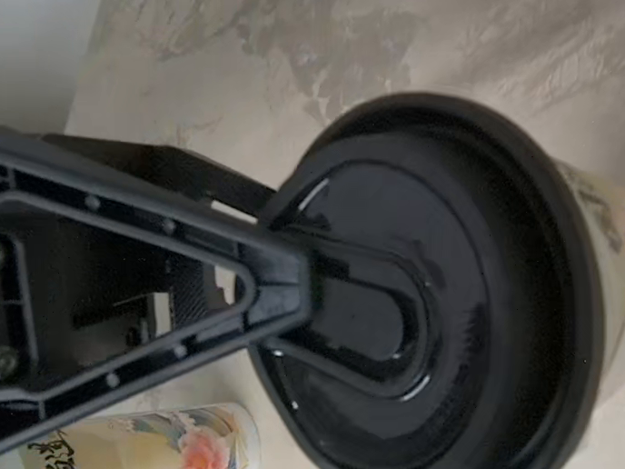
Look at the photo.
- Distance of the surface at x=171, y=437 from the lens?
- That's 40.2 cm.
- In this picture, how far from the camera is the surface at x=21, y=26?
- Roughly 18.1 cm from the viewpoint.
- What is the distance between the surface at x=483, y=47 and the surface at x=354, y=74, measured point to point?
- roughly 9.2 cm
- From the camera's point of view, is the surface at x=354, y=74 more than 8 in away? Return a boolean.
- true
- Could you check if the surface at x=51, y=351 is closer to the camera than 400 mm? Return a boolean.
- true
